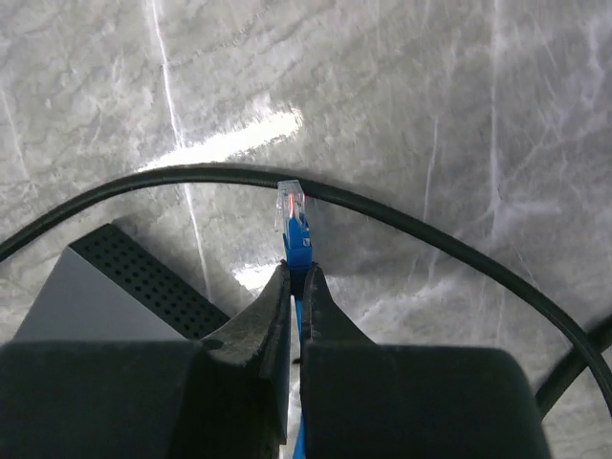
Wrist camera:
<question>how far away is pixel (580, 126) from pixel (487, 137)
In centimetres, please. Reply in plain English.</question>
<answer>Taking depth into account, pixel (487, 137) and pixel (580, 126) are 2.8 centimetres apart.</answer>
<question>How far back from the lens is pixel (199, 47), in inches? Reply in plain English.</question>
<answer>Measured from the camera, pixel (199, 47) is 5.2 inches away.</answer>
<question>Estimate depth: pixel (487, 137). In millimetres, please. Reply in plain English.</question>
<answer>Pixel (487, 137) sits 126 millimetres from the camera.</answer>
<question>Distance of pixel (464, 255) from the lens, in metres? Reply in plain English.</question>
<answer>In this image, the depth of pixel (464, 255) is roughly 0.136 metres.</answer>
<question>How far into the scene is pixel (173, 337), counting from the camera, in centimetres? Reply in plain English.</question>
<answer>Pixel (173, 337) lies at roughly 14.9 centimetres from the camera.</answer>
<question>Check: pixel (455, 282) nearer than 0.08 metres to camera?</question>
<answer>no</answer>
